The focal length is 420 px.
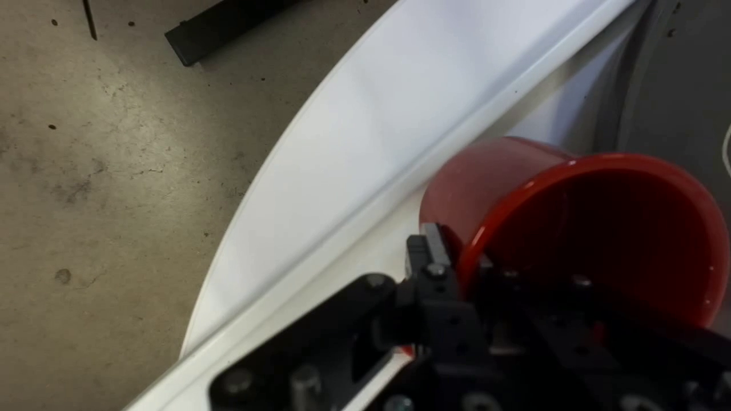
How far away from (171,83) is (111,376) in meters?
0.751

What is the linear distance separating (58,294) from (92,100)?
468 mm

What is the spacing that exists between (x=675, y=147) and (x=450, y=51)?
0.160 m

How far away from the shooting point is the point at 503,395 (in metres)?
0.074

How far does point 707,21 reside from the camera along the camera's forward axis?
0.254 meters

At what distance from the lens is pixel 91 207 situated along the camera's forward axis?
960mm

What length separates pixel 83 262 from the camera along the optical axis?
0.988 m

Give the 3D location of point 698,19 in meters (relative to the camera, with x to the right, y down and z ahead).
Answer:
(0.200, -0.112, 0.252)

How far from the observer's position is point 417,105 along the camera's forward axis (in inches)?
9.77

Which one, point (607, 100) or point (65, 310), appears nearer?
point (607, 100)

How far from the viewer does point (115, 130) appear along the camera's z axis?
0.925 m

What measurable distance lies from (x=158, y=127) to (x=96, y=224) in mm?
273

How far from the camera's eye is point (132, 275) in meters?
1.014

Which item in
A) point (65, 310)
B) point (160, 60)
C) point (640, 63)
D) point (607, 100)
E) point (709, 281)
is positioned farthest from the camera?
point (65, 310)

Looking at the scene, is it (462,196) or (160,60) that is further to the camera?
(160,60)

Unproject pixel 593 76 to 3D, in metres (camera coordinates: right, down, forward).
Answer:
(0.141, -0.080, 0.259)

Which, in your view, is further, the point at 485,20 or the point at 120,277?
the point at 120,277

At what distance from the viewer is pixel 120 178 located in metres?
0.954

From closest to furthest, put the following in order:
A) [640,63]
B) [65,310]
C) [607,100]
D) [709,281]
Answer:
[709,281], [640,63], [607,100], [65,310]

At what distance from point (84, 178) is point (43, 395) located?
0.570 meters

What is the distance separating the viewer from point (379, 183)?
0.832 feet

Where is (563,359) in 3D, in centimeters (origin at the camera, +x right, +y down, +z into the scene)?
(4.1, 3.2, 8.6)

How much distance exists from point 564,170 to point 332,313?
8.4 cm
